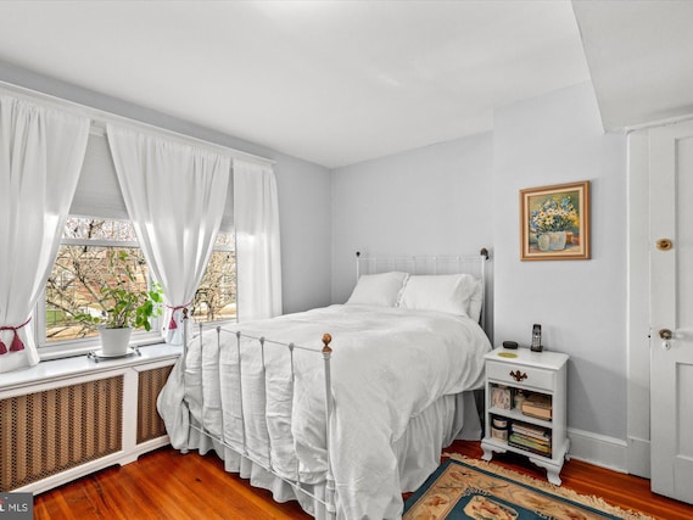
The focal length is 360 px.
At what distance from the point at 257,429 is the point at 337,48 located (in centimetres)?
219

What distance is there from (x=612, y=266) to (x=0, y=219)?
377cm

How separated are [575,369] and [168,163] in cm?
337

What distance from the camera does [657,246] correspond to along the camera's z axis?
2.05m

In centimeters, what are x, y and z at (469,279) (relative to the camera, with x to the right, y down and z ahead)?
(105, 17, 314)

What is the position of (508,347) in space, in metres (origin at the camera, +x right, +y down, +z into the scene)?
(1.15, 0.62, 2.61)

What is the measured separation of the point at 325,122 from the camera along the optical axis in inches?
124

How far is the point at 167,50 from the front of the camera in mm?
2079

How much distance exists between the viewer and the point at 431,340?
2.27 meters

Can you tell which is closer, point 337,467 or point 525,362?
point 337,467

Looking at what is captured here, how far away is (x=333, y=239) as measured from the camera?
4.53 meters

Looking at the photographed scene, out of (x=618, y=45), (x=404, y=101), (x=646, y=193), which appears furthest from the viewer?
(x=404, y=101)

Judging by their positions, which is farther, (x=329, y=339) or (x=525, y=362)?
(x=525, y=362)

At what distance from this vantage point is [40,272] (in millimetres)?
2268

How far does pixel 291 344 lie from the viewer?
1.83m

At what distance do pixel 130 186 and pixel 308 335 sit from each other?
5.85 ft

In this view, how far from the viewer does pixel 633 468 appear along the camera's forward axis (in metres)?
2.24

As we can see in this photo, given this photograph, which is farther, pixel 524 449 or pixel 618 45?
pixel 524 449

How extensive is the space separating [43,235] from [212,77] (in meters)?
1.49

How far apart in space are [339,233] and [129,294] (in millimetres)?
2475

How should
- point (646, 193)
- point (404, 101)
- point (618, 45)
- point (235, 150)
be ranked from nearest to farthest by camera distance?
1. point (618, 45)
2. point (646, 193)
3. point (404, 101)
4. point (235, 150)

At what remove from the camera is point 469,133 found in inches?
133

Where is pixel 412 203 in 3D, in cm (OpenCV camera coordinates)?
(68, -59, 382)
